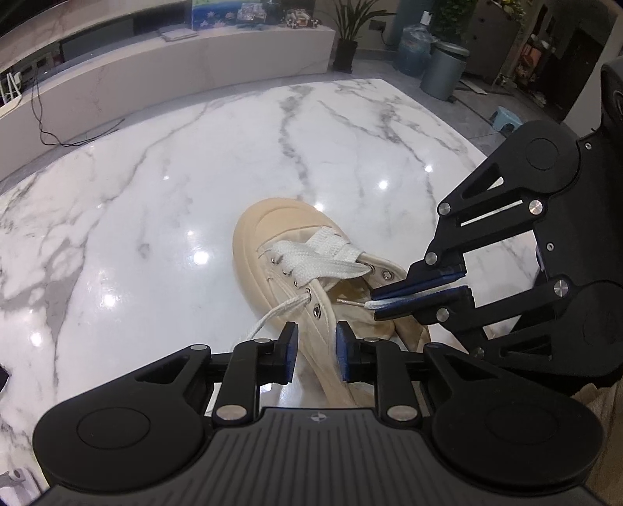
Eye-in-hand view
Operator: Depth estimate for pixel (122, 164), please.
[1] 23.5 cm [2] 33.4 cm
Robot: [2]
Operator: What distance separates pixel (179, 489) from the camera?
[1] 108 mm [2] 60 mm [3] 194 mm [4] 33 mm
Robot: [4]
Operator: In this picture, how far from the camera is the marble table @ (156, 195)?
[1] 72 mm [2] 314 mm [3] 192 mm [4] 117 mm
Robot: [2]
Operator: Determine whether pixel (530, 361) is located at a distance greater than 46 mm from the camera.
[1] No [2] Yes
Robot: [2]
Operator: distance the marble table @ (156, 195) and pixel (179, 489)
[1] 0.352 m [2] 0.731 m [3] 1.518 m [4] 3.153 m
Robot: [1]
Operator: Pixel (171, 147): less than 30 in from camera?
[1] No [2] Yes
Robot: [2]
